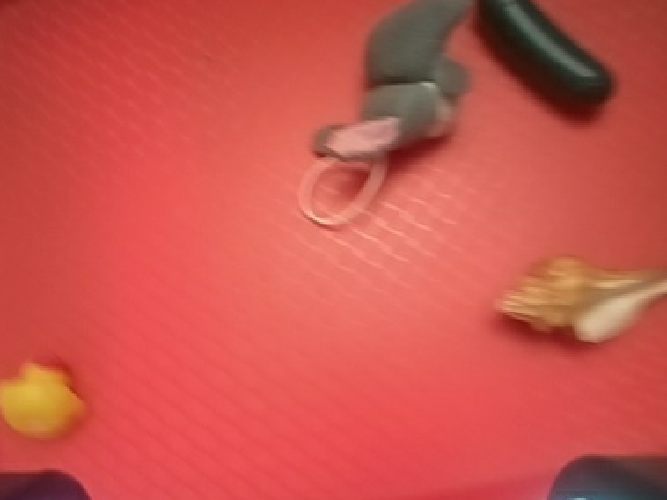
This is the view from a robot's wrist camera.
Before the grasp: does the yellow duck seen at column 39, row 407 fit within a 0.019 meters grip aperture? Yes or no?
No.
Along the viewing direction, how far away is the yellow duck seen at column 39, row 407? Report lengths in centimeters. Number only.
25.6
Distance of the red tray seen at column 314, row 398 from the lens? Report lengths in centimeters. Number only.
26.1
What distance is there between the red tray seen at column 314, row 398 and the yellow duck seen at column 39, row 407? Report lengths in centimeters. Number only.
12.3
